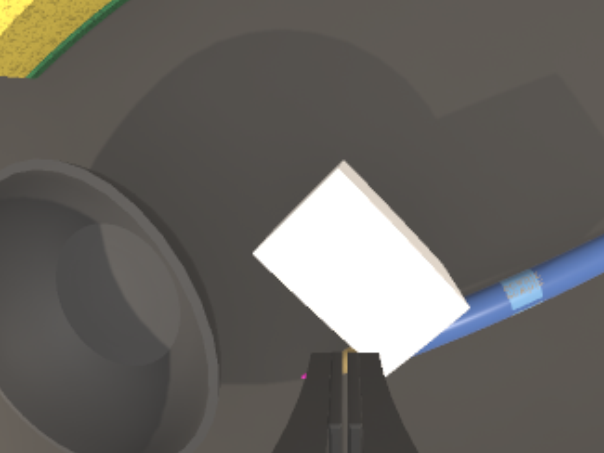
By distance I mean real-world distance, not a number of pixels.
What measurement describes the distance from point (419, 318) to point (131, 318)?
10.7 centimetres

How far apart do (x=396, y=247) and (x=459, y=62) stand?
0.220 feet

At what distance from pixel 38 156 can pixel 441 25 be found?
15.5cm

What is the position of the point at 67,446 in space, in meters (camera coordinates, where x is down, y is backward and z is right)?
(0.082, -0.123, -0.093)

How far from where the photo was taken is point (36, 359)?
138 millimetres

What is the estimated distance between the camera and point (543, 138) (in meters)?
0.114

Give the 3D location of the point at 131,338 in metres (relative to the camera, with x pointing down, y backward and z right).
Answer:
(0.043, -0.146, -0.068)

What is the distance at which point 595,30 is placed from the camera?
102mm

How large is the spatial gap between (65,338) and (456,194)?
0.161 metres

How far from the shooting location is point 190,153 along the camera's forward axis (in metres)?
0.131

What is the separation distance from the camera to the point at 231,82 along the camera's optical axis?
0.124 metres

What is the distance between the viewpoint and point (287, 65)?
0.121 meters

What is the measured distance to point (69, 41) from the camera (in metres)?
0.123

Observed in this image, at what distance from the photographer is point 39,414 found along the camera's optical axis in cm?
12.7
